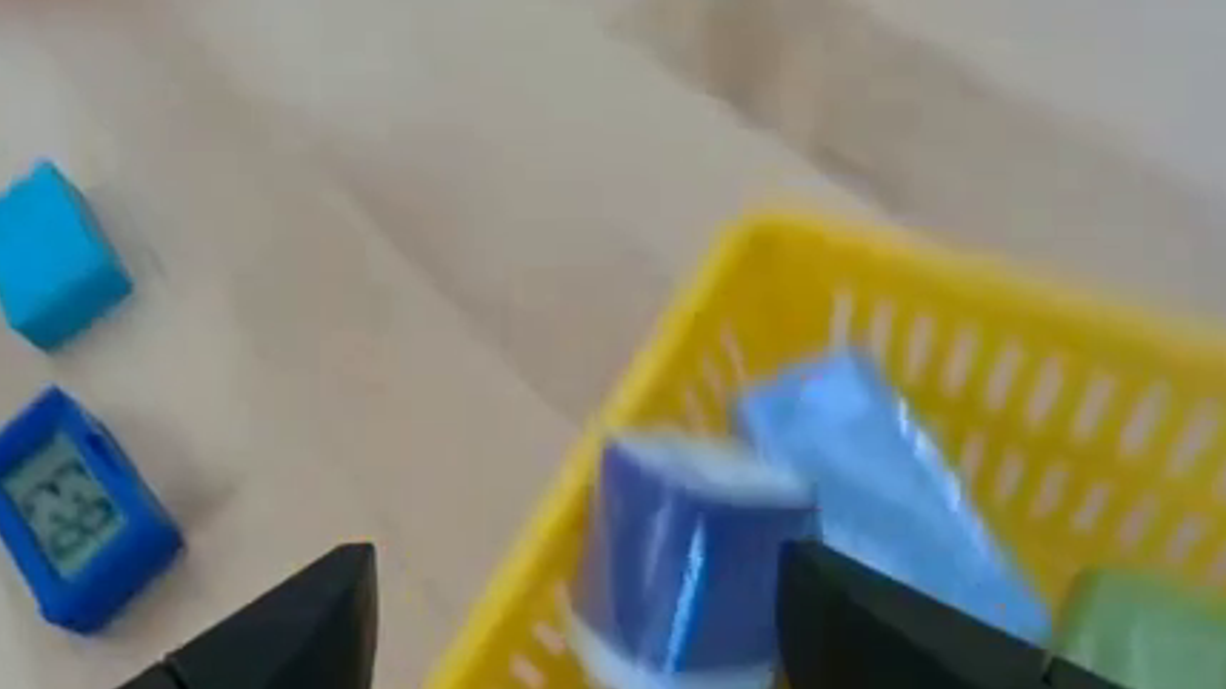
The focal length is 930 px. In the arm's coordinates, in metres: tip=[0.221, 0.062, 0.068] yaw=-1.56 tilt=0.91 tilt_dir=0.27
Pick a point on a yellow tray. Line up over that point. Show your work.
Yellow tray: at (1184, 450)
Spot straight below the gripper: (623, 630)
Offset right in the image ≈ 0.085 m
Offset up in the image ≈ 0.030 m
Image right, in the arm's axes = (cos(yaw), sin(yaw)) = (cos(-1.56), sin(-1.56)) = (0.011, -1.000)
Image up, in the arm's axes = (-sin(yaw), cos(yaw)) = (1.000, 0.011)
Move = offset right × image right + offset up × image up = 0.085 × (0.011, -1.000) + 0.030 × (1.000, 0.011) = (0.031, -0.085) m
Goal = tip + move = (0.221, 0.062) + (0.031, -0.085) = (0.252, -0.023) m
Length of the move = √(0.031² + (-0.085)²) = 0.090 m
Lined up before the move (within 0.02 m)? 0.090 ≥ 0.02, so no
